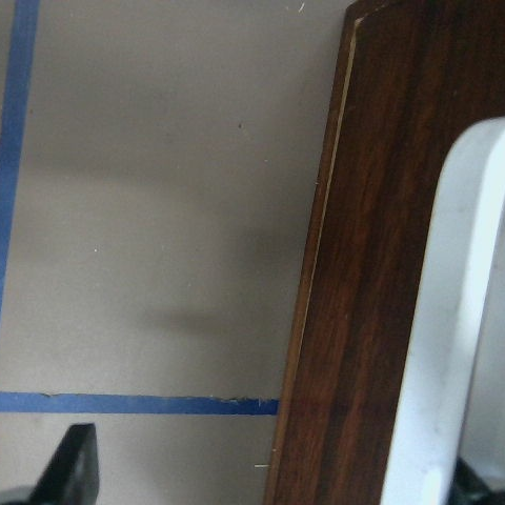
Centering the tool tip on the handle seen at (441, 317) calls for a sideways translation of 4.4cm right.
